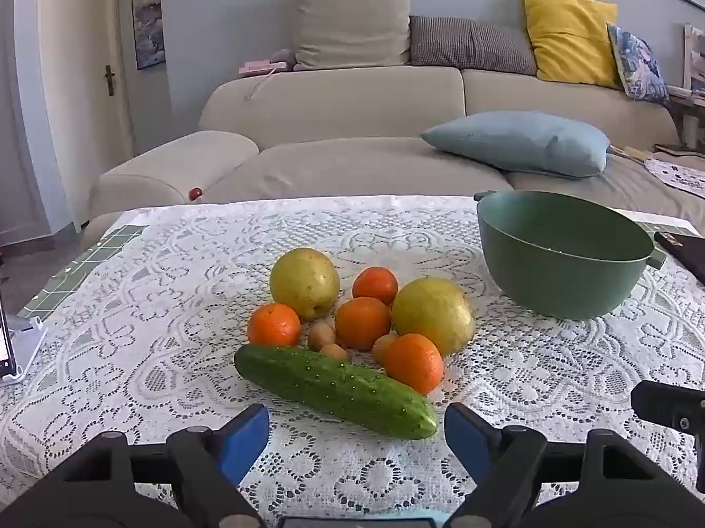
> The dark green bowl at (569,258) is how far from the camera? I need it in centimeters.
Maybe 29 cm.
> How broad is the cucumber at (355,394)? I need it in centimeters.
I'd estimate 4 cm.
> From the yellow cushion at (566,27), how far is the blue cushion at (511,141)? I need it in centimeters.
Roughly 89 cm.
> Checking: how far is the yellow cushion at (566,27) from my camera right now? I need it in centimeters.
The depth is 105 cm.
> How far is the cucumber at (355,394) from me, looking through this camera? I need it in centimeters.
Close to 25 cm.
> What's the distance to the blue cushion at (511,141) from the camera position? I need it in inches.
It's roughly 31 in from the lens.
